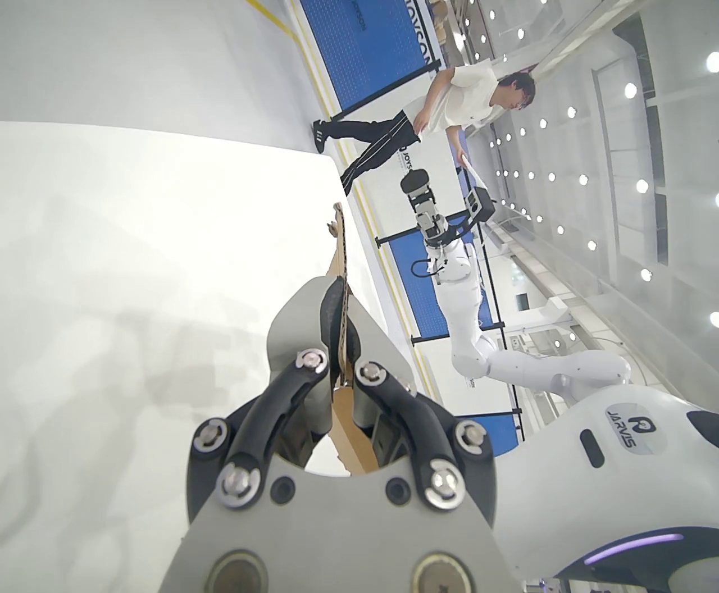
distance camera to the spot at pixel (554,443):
45.9cm
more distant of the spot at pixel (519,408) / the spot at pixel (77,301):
the spot at pixel (519,408)
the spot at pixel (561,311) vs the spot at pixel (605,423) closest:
the spot at pixel (605,423)
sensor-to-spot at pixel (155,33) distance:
102.7cm
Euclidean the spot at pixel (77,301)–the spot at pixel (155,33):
154.1cm
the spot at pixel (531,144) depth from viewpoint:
502.6cm
